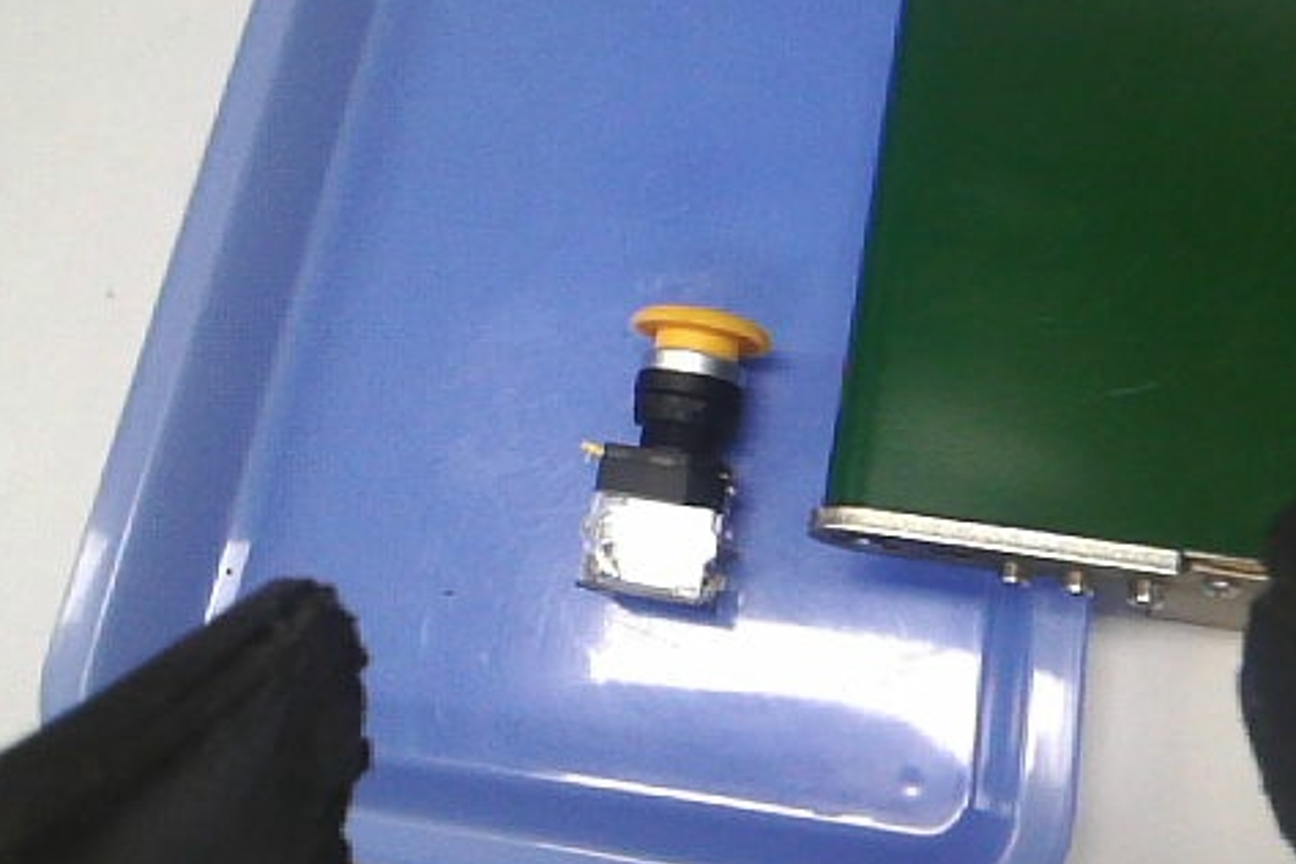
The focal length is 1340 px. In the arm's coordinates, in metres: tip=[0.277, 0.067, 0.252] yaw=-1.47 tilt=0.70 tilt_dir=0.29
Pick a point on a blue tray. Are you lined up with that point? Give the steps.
Blue tray: at (310, 299)
Spot straight below the gripper: (907, 785)
Offset right in the picture ≈ -0.176 m
Offset up in the picture ≈ 0.132 m
Picture right, in the arm's axes = (cos(yaw), sin(yaw)) = (cos(-1.47), sin(-1.47)) = (0.101, -0.995)
Picture up, in the arm's axes = (-sin(yaw), cos(yaw)) = (0.995, 0.101)
Move = offset right × picture right + offset up × picture up = -0.176 × (0.101, -0.995) + 0.132 × (0.995, 0.101) = (0.114, 0.188) m
Target = tip + move = (0.277, 0.067) + (0.114, 0.188) = (0.391, 0.255) m
Length of the move = √(0.114² + 0.188²) = 0.220 m
Lined up (within 0.02 m)? 0.220 ≥ 0.02, so no
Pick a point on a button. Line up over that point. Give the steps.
Button: at (668, 457)
Spot straight below the gripper: (907, 785)
Offset right in the picture ≈ -0.060 m
Offset up in the picture ≈ 0.077 m
Picture right, in the arm's axes = (cos(yaw), sin(yaw)) = (cos(-1.47), sin(-1.47)) = (0.101, -0.995)
Picture up, in the arm's axes = (-sin(yaw), cos(yaw)) = (0.995, 0.101)
Move = offset right × picture right + offset up × picture up = -0.060 × (0.101, -0.995) + 0.077 × (0.995, 0.101) = (0.071, 0.067) m
Target = tip + move = (0.277, 0.067) + (0.071, 0.067) = (0.348, 0.134) m
Length of the move = √(0.071² + 0.067²) = 0.098 m
Lined up to begin with (within 0.02 m)? 0.098 ≥ 0.02, so no
